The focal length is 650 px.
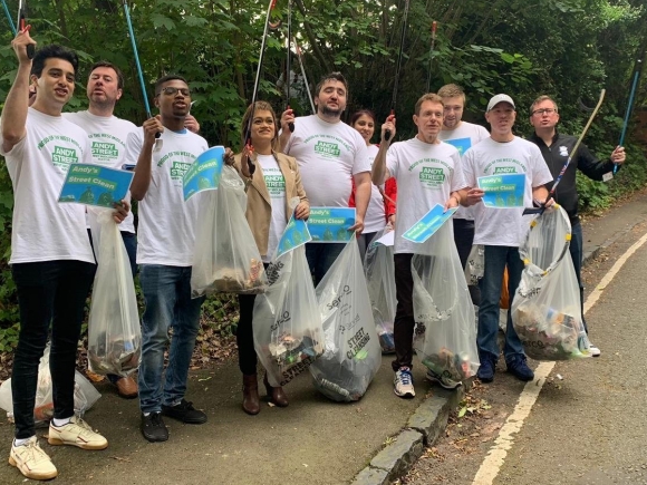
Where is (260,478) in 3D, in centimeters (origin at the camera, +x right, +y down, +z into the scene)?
(-31, 116, 321)

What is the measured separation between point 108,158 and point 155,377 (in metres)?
1.33

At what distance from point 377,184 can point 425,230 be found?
1.99ft

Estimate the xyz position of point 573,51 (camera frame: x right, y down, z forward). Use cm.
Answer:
(520, -397, 1363)

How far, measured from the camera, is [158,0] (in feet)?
17.0

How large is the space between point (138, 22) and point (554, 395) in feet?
14.8

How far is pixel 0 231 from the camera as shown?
5.03m

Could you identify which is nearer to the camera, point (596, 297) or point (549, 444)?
point (549, 444)

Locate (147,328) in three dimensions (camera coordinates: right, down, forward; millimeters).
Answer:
(-985, 481, 3643)

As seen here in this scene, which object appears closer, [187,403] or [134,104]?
[187,403]

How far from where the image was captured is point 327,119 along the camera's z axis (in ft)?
14.2

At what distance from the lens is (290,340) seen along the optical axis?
12.6 feet

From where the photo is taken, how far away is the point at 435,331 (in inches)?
166

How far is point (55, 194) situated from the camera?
315 centimetres

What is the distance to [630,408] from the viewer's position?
432 cm

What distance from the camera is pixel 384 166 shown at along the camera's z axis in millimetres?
4334

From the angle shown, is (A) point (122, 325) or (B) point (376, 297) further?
(B) point (376, 297)

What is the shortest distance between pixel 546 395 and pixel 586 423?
1.62ft

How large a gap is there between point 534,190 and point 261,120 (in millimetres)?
2153

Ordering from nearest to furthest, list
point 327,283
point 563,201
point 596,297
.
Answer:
point 327,283 < point 563,201 < point 596,297

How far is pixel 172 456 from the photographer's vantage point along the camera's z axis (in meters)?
3.43

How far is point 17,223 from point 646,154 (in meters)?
22.0

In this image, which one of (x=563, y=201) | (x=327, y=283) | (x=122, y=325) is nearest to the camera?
(x=122, y=325)
